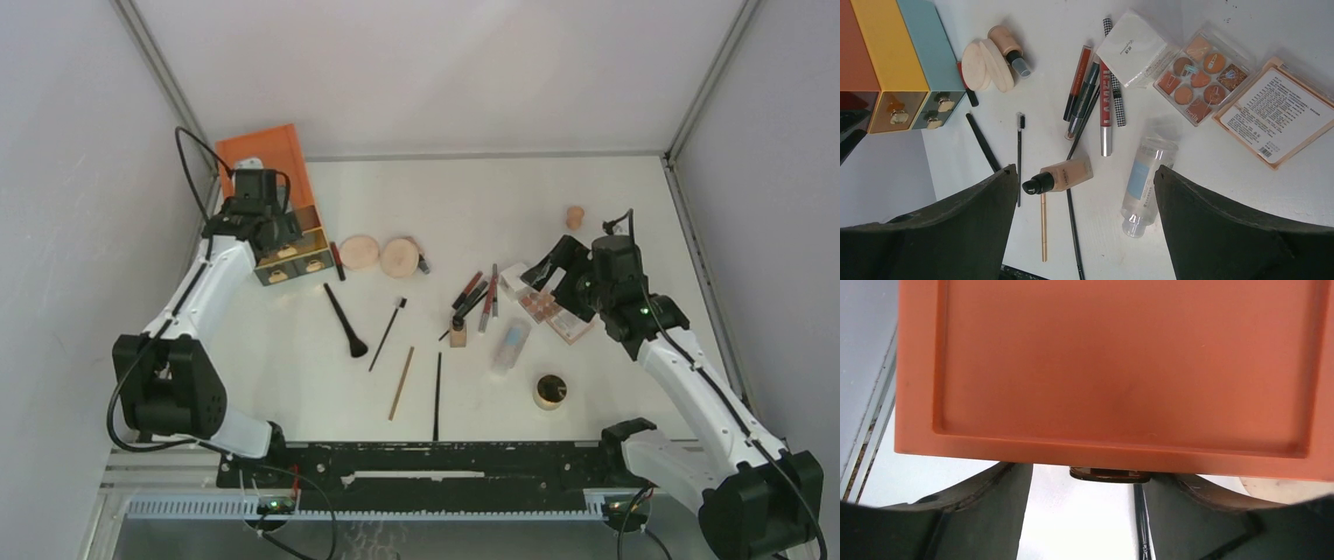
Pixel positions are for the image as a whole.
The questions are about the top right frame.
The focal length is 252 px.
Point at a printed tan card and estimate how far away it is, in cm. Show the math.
Pixel: (1276, 113)
Edge pixels: (1247, 86), (1306, 144)
Apparent span = sqrt((1306 - 1247)**2 + (144 - 86)**2) = 83 px
True span ~ 6.5 cm
Distance = focal length * true span / apparent span = 252 * 6.5 / 83 = 19.7 cm
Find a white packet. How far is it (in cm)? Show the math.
Pixel: (1130, 41)
Edge pixels: (1109, 32), (1160, 74)
Apparent span = sqrt((1160 - 1109)**2 + (74 - 32)**2) = 66 px
True span ~ 6.6 cm
Distance = focal length * true span / apparent span = 252 * 6.6 / 66 = 25.2 cm
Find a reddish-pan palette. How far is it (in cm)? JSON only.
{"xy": [1202, 73], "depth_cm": 24.0}
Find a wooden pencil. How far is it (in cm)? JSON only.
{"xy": [1043, 227], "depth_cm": 43.5}
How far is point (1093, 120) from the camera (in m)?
0.337
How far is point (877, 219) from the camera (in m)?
0.671
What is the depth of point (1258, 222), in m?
0.067
